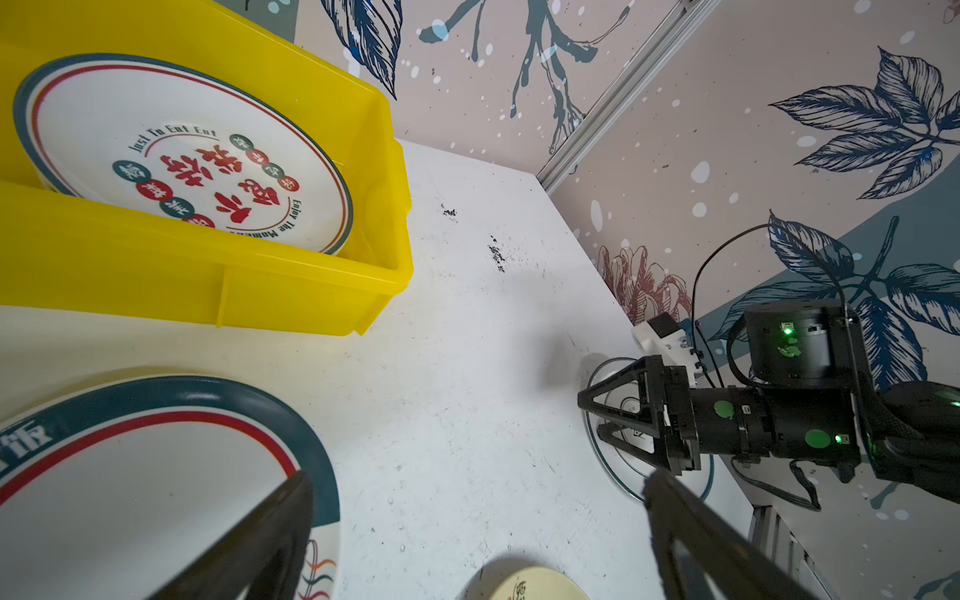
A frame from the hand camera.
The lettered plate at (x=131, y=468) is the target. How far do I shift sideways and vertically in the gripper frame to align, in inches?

left by 7.1 inches, down by 2.7 inches

